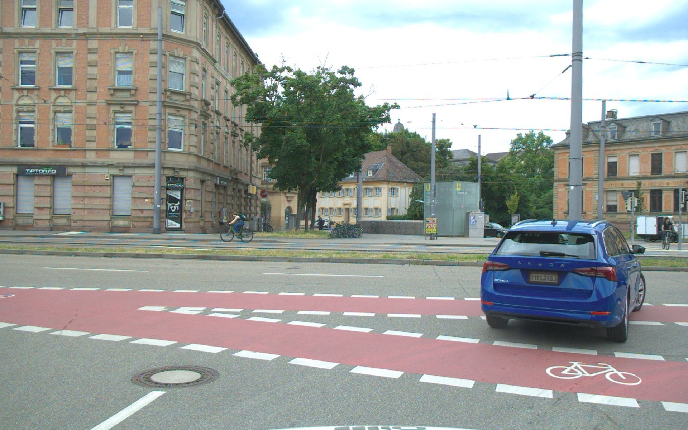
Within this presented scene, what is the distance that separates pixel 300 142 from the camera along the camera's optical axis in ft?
114

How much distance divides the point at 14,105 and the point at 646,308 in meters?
37.2

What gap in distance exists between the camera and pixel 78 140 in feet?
116

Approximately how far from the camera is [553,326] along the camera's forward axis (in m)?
8.03

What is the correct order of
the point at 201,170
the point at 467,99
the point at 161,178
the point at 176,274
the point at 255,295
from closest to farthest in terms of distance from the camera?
the point at 255,295 < the point at 176,274 < the point at 467,99 < the point at 161,178 < the point at 201,170

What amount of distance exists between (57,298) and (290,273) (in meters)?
5.41

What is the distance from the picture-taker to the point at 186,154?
36414 mm

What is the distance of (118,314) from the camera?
8.73 m

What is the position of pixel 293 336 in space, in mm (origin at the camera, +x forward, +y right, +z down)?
(7237, -700, 1490)

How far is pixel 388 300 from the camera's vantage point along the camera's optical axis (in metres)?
10.2

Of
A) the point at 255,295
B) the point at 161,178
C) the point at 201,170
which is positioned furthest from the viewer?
the point at 201,170

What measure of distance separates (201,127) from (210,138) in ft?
7.91

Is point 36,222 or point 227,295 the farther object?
point 36,222

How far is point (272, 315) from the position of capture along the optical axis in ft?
28.5

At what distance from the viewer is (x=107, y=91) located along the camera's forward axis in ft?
116

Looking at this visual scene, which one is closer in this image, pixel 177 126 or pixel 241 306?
pixel 241 306

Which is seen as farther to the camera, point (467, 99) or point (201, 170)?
point (201, 170)

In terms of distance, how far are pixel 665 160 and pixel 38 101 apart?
6489cm

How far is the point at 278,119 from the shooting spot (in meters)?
37.1

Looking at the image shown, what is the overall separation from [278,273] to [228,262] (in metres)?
3.26

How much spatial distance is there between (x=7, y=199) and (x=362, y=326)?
3495 centimetres

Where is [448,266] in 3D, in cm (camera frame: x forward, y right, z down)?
(1613, 277, 145)

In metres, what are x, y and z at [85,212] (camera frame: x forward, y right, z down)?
(35.36, -16.17, 0.04)
